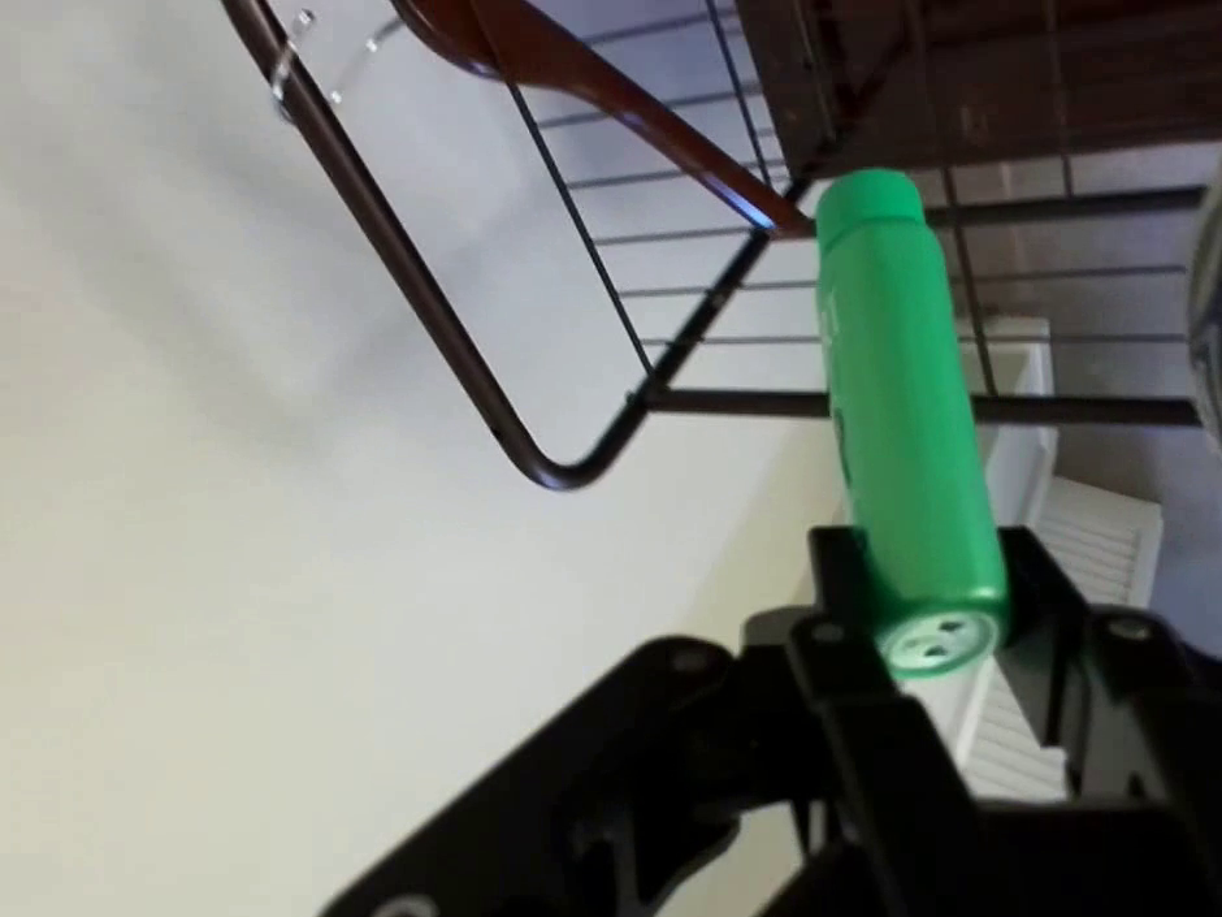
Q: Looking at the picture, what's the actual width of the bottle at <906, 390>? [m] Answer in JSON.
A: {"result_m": 0.02}
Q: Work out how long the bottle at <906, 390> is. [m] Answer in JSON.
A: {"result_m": 0.10}
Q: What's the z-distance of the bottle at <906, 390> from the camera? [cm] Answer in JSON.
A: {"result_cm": 16}
